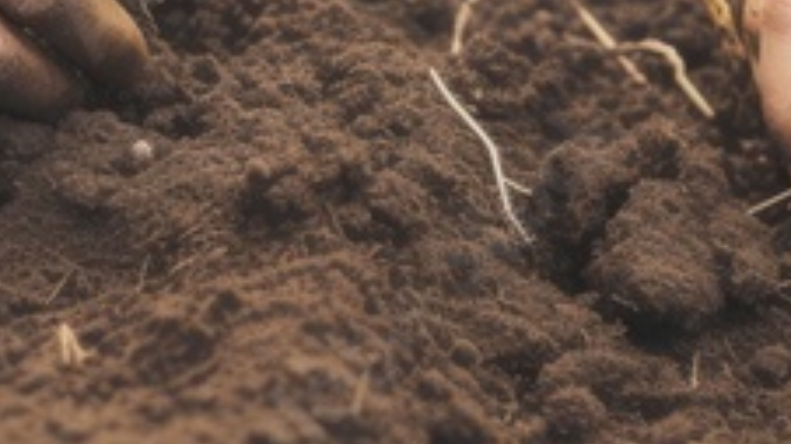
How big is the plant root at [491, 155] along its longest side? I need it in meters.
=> 0.052 m
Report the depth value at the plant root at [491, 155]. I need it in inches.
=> 28.8 in
